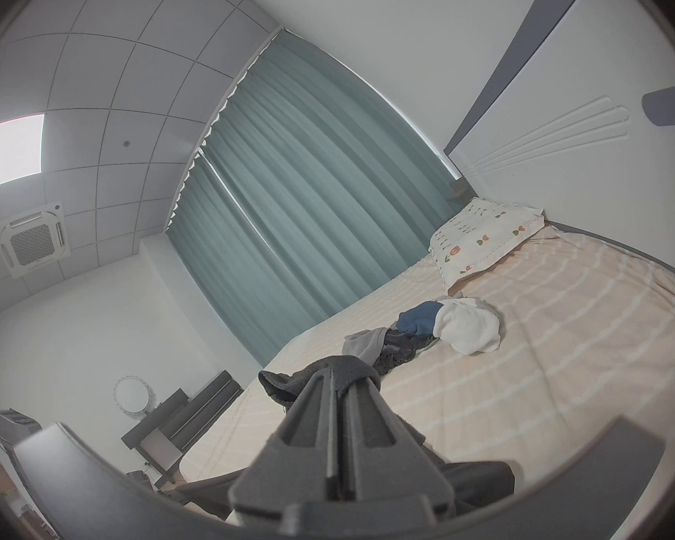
The photo places pixel (227, 280) at a depth of 2.45 m.
The distance between the lens and pixel (168, 272) is 2.47 m.
The depth of pixel (355, 112) is 1.36 m.
As for pixel (230, 177) and pixel (228, 269), the farther away is pixel (228, 269).
Weighing pixel (170, 400) against pixel (502, 335) for camera distance, the nearer is pixel (502, 335).
Straight-line distance, pixel (230, 177) to pixel (228, 269): 1.12 m.
Pixel (502, 335) and pixel (355, 112) sit about 1.73 m from each other.
